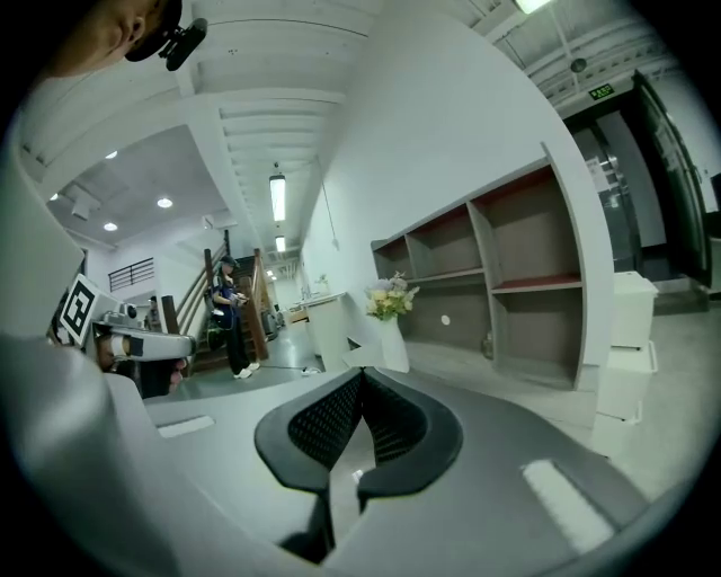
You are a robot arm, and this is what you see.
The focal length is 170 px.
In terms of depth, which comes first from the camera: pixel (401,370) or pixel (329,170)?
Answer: pixel (401,370)
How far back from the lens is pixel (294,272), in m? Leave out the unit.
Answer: 3.74
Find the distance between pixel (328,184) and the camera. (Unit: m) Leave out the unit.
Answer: 1.70
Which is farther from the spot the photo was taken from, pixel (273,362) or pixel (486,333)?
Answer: pixel (273,362)
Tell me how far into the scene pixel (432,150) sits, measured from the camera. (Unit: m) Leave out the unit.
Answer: 0.57
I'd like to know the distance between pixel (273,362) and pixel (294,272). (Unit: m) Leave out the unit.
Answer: 2.18
